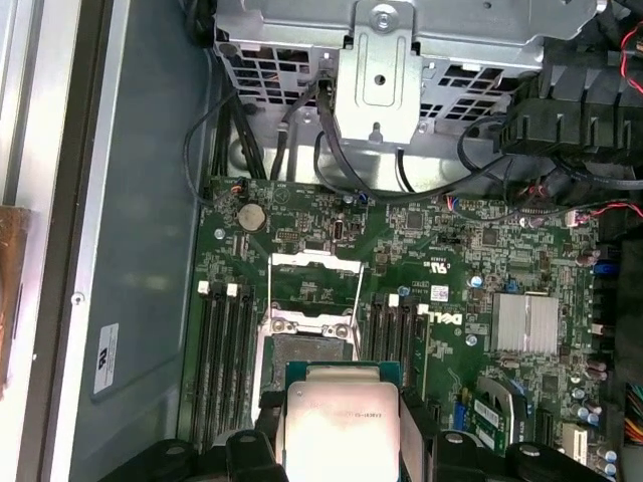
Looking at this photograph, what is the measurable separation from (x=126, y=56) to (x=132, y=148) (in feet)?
0.146

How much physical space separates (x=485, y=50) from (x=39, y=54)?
35.0 centimetres

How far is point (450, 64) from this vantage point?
0.774 feet

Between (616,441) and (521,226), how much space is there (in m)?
0.167

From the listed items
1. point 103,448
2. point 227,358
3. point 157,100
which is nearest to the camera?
point 103,448

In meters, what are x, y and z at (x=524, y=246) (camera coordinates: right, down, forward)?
(0.157, 0.001, 0.302)

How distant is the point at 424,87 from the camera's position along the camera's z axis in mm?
266

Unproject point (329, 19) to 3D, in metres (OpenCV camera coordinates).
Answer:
(0.006, -0.131, 0.229)

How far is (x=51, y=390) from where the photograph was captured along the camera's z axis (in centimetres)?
14.6

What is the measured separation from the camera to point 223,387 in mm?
287

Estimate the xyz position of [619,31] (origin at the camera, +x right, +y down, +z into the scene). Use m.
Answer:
(0.169, -0.121, 0.223)

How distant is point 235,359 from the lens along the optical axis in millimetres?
293

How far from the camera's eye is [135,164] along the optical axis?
19.6cm

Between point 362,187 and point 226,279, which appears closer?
point 362,187

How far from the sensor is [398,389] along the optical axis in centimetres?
15.2

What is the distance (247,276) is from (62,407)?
163mm

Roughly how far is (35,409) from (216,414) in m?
0.160

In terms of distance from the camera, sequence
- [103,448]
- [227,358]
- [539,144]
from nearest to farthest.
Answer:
[103,448]
[539,144]
[227,358]

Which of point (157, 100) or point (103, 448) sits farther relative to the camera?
point (157, 100)

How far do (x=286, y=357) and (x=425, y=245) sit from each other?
0.436 feet

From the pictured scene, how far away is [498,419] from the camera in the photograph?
23.3 centimetres

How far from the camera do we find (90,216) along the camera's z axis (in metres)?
0.151

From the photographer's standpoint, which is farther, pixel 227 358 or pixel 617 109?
pixel 227 358
